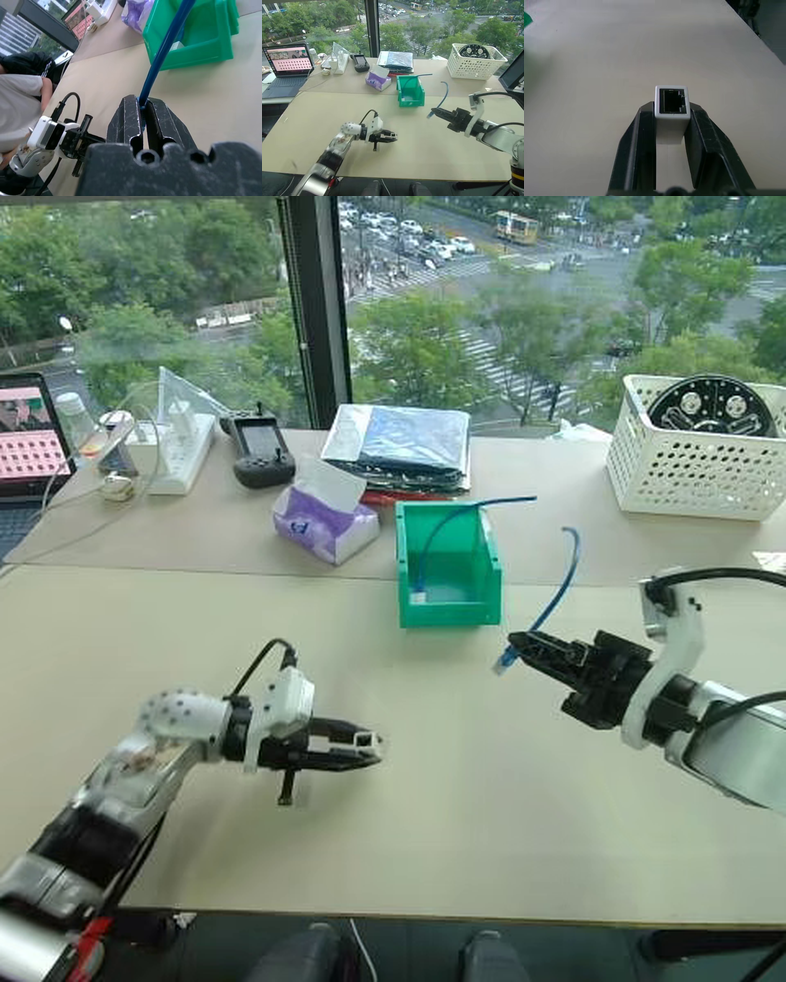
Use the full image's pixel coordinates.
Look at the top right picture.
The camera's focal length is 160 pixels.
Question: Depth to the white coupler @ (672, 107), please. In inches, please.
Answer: 3.3 in from the camera.

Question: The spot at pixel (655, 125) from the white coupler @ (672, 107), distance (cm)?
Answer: roughly 1.3 cm

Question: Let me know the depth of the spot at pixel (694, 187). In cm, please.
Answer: Depth: 6.9 cm.

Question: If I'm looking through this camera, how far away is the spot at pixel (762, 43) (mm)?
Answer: About 207 mm.

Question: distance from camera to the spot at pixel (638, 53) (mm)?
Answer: Its depth is about 185 mm.

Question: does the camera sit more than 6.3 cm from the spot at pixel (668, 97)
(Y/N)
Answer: Y.

